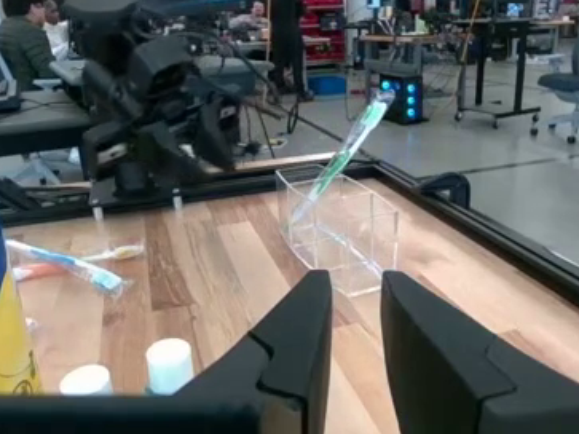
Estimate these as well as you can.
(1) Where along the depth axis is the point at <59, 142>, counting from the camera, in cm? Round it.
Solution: 112 centimetres.
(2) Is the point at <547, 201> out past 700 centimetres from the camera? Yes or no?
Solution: No.
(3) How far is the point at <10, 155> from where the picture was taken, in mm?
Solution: 1107 millimetres.
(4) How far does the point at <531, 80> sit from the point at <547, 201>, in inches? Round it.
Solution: 125 inches.
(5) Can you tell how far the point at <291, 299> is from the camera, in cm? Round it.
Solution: 9 centimetres.
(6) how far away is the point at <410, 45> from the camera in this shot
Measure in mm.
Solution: 5036 millimetres.
